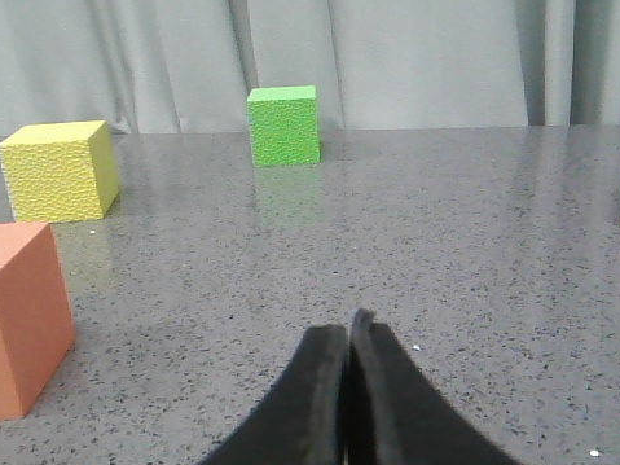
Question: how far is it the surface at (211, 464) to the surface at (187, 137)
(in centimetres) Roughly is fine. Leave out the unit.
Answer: 65

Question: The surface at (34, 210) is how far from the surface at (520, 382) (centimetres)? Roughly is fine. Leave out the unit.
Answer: 36

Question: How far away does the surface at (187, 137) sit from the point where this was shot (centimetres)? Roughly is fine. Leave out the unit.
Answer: 70

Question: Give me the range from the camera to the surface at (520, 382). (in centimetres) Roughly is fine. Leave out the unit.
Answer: 26

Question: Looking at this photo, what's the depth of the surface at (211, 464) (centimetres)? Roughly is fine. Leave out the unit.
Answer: 7

